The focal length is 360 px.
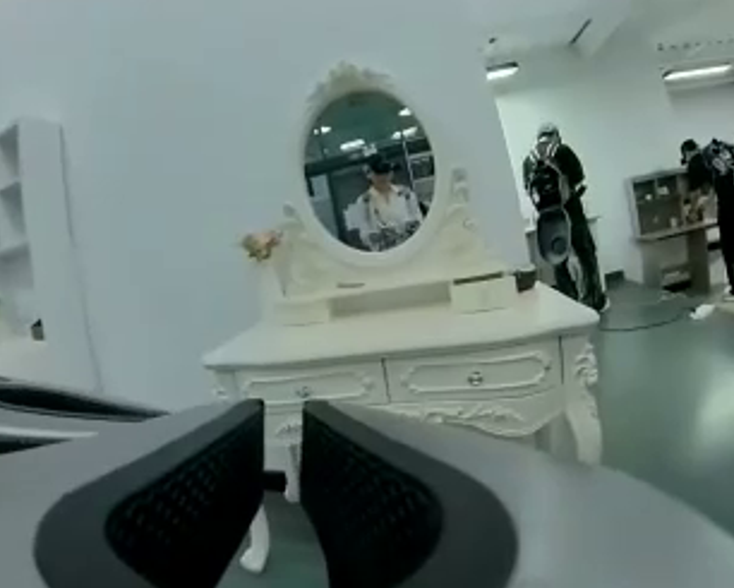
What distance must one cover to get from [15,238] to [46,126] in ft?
1.892

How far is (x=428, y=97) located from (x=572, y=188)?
2.210m

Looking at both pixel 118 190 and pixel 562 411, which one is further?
pixel 118 190

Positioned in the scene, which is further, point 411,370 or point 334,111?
point 334,111

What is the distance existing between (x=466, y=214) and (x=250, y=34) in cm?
102.0

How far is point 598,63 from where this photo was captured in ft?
9.823

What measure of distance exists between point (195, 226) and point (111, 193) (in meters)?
0.466

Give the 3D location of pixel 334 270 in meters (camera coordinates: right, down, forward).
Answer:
(-0.106, -0.077, 1.206)

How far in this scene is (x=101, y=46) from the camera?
112.5cm

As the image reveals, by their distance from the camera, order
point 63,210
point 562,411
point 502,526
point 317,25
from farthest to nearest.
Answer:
point 63,210, point 317,25, point 562,411, point 502,526

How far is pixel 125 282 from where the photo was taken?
1330 millimetres

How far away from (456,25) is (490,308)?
92.6cm

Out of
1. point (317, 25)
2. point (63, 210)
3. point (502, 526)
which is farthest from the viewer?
point (63, 210)

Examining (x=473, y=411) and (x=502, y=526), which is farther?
(x=473, y=411)

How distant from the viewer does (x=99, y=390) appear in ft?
4.803

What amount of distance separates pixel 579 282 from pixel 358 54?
2.687m

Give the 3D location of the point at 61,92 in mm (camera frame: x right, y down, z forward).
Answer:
(-1467, -947, 1180)

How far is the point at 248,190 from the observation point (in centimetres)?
120.5

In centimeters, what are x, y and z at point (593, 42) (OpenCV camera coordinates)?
(218.9, -212.5, 266.4)

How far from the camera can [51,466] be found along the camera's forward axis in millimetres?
60

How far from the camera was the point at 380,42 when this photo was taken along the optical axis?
1.055 m

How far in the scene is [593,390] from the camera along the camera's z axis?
0.812m

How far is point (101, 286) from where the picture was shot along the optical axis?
1346mm
